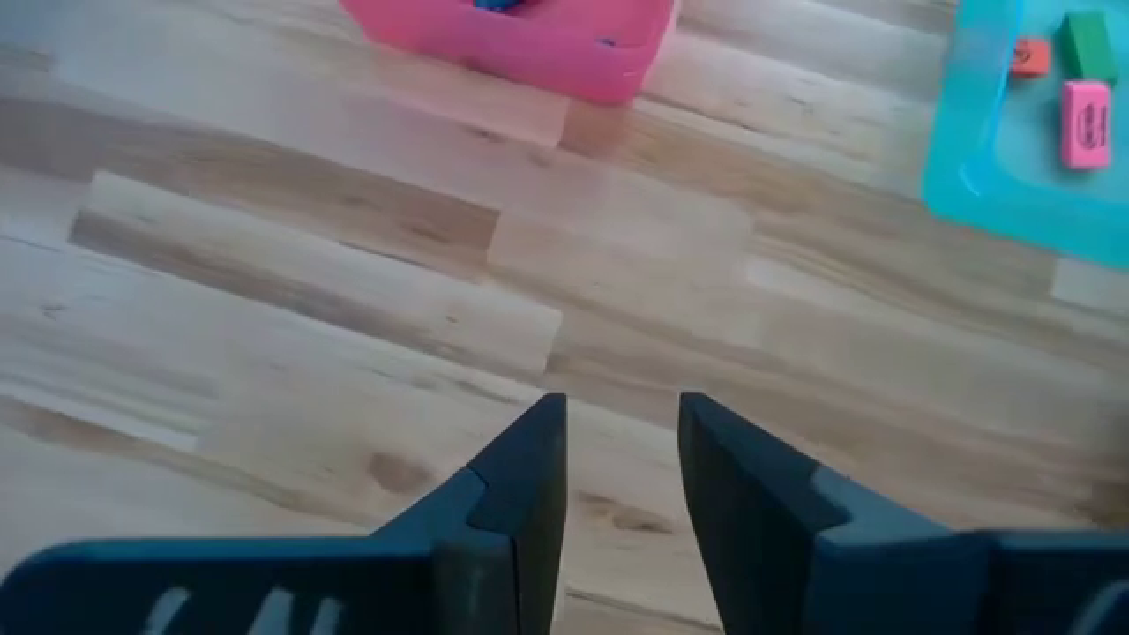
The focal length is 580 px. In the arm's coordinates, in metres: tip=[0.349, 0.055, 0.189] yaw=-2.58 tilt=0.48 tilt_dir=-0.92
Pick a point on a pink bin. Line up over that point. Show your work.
Pink bin: pixel (574, 46)
Where the gripper would land: (613, 399)
Error right in the image: about -0.019 m
Error up in the image: about 0.169 m
Image right, in the arm's axes = (cos(yaw), sin(yaw)) = (cos(-2.58), sin(-2.58)) = (-0.846, -0.533)
Image up, in the arm's axes = (-sin(yaw), cos(yaw)) = (0.533, -0.846)
Move = error right * image right + error up * image up = -0.019 * (-0.846, -0.533) + 0.169 * (0.533, -0.846) = (0.106, -0.133) m
Goal = tip + move = (0.349, 0.055) + (0.106, -0.133) = (0.455, -0.078) m
Length of the move = sqrt(0.106^2 + (-0.133)^2) = 0.170 m
Already lined up (within 0.02 m)? 0.170 >= 0.02, so no
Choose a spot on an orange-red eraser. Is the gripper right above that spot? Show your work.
Orange-red eraser: pixel (1032, 50)
Where the gripper would land: (613, 399)
Error right in the image: about 0.241 m
Error up in the image: about 0.199 m
Image right, in the arm's axes = (cos(yaw), sin(yaw)) = (cos(-2.58), sin(-2.58)) = (-0.846, -0.533)
Image up, in the arm's axes = (-sin(yaw), cos(yaw)) = (0.533, -0.846)
Move = error right * image right + error up * image up = 0.241 * (-0.846, -0.533) + 0.199 * (0.533, -0.846) = (-0.098, -0.297) m
Goal = tip + move = (0.349, 0.055) + (-0.098, -0.297) = (0.251, -0.242) m
Length of the move = sqrt((-0.098)^2 + (-0.297)^2) = 0.313 m
Lined up (within 0.02 m)? 0.313 >= 0.02, so no
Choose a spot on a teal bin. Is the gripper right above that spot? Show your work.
Teal bin: pixel (1001, 187)
Where the gripper would land: (613, 399)
Error right in the image: about 0.182 m
Error up in the image: about 0.099 m
Image right, in the arm's axes = (cos(yaw), sin(yaw)) = (cos(-2.58), sin(-2.58)) = (-0.846, -0.533)
Image up, in the arm's axes = (-sin(yaw), cos(yaw)) = (0.533, -0.846)
Move = error right * image right + error up * image up = 0.182 * (-0.846, -0.533) + 0.099 * (0.533, -0.846) = (-0.101, -0.181) m
Goal = tip + move = (0.349, 0.055) + (-0.101, -0.181) = (0.248, -0.126) m
Length of the move = sqrt((-0.101)^2 + (-0.181)^2) = 0.207 m
Lined up (within 0.02 m)? 0.207 >= 0.02, so no
